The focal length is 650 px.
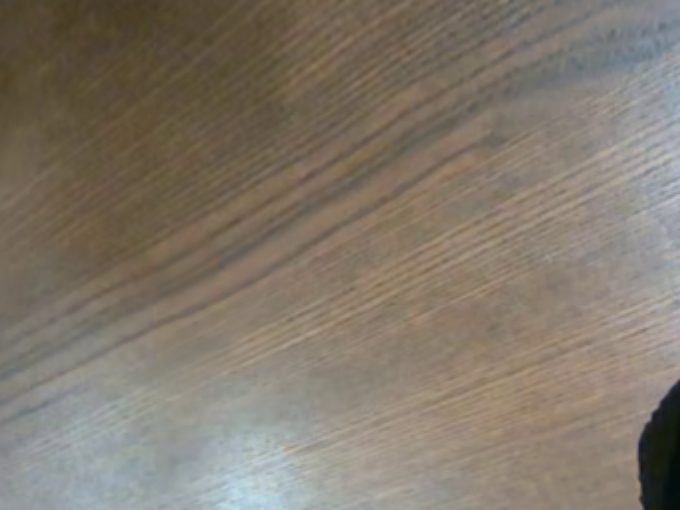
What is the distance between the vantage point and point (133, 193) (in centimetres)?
20.5

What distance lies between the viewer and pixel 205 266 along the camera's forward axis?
0.704 ft

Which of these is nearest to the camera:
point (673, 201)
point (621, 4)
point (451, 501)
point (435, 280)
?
point (621, 4)

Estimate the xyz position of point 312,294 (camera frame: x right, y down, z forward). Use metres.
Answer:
(-0.010, 0.013, 0.215)

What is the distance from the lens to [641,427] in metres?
0.225

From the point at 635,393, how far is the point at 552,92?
0.105 metres

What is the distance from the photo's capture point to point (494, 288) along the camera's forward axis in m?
0.206

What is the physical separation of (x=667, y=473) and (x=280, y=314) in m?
0.143

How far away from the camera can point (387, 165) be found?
190 mm

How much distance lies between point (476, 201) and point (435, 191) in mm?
12

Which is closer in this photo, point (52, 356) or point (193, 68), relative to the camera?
point (193, 68)

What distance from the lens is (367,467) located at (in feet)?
0.819

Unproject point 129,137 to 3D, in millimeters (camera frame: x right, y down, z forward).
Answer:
(-66, -37, 195)

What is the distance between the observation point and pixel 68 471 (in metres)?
0.276

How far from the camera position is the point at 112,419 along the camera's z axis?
256 millimetres

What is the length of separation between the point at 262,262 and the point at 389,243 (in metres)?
0.042

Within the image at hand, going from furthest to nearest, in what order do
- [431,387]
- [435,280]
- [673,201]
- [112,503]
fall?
[112,503]
[431,387]
[435,280]
[673,201]

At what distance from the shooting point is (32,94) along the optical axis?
0.191 metres

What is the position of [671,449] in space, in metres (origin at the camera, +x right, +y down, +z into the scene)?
(0.044, 0.026, 0.092)

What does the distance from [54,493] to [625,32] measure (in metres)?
0.284

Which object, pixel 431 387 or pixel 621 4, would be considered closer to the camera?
pixel 621 4

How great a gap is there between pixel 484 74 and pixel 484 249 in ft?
0.174

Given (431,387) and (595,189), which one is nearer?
(595,189)
